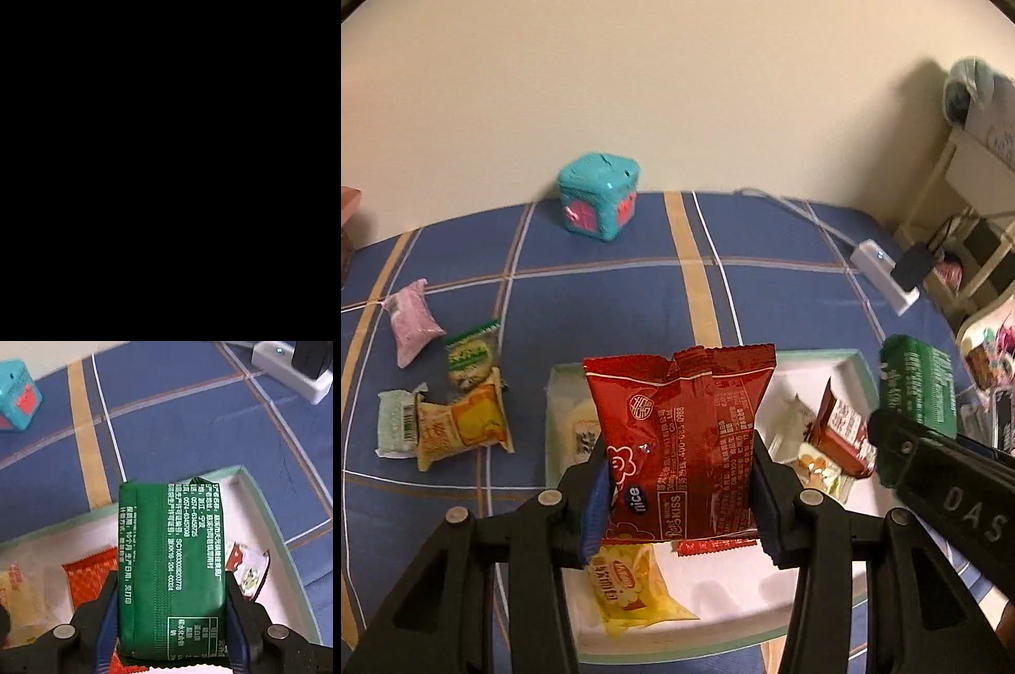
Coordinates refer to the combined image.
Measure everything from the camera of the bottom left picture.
Quick one: depth of the red packet at 90,579?
10.1 inches
How wide is the green packet at 172,570, for grasping purposes?
1.5 inches
Guess how far the power strip at 293,371 is from the lens.
12.6 inches
